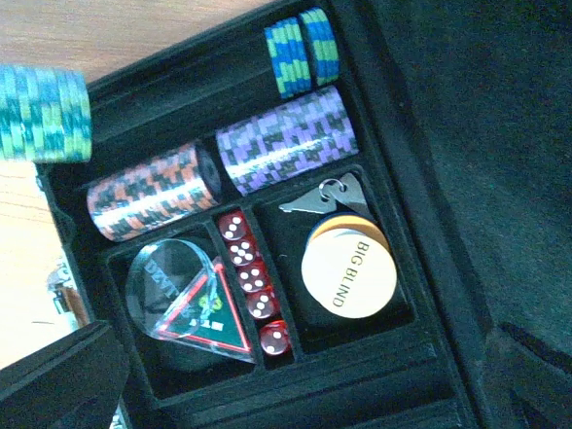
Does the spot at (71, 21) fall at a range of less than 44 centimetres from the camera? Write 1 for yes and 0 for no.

1

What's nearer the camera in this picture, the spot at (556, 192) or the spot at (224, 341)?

The spot at (556, 192) is in front.

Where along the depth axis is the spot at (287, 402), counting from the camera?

Around 24.1 centimetres.

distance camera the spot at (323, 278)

Maybe 21.7 centimetres.

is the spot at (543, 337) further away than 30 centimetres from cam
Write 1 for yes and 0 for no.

0

